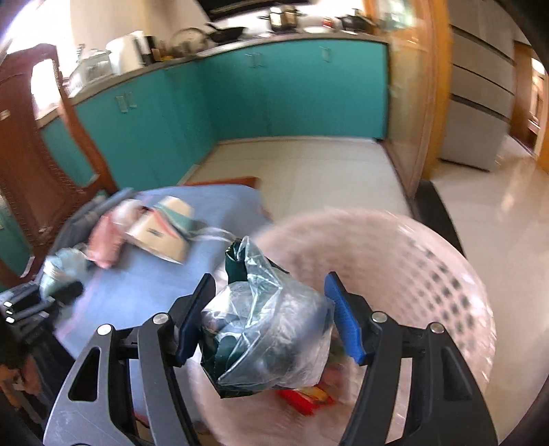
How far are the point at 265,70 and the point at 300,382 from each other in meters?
1.506

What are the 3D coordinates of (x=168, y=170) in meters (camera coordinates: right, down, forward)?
(-0.596, -0.303, 1.097)

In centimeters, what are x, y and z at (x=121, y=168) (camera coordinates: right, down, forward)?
(-68.6, -24.8, 76.3)

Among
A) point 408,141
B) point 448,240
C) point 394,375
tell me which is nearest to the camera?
point 394,375

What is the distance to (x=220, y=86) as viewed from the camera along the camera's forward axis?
125.8cm

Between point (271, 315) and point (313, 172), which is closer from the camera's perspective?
point (271, 315)

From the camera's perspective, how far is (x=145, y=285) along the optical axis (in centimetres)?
24.9

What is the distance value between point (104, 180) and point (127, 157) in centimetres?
48.7

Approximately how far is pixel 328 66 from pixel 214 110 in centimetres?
88.6

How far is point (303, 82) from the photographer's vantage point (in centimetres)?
114.5

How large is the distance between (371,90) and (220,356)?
1507 millimetres

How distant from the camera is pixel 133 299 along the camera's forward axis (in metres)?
0.235

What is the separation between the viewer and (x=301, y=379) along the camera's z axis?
3.01 inches

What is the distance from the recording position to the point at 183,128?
1.155 meters

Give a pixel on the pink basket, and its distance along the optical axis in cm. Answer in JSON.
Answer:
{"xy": [412, 261], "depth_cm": 21.3}

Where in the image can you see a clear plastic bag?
(264,333)

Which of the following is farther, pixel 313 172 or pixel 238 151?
pixel 238 151

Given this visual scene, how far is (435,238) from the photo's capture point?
0.183 metres

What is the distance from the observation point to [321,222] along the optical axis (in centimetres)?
22.4
